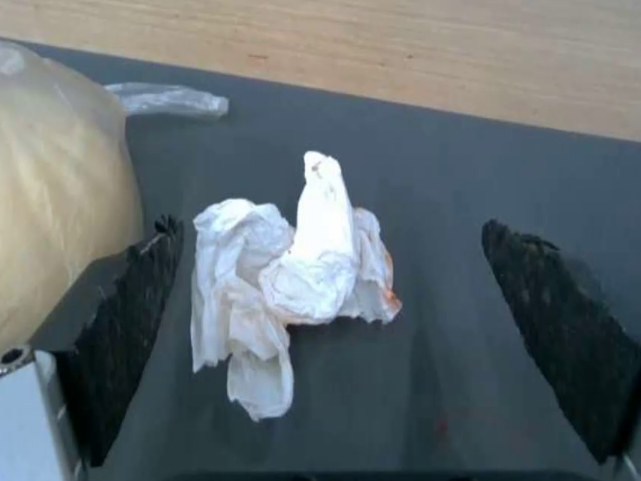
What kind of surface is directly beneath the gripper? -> A flat dark grey surface
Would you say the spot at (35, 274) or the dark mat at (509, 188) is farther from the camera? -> the dark mat at (509, 188)
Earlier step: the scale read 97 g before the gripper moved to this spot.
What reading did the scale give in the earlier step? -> 97 g
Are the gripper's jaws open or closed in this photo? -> Open
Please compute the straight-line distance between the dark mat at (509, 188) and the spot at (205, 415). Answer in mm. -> about 167 millimetres
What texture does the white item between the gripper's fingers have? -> It is crumpled, with many folds and wrinkles.
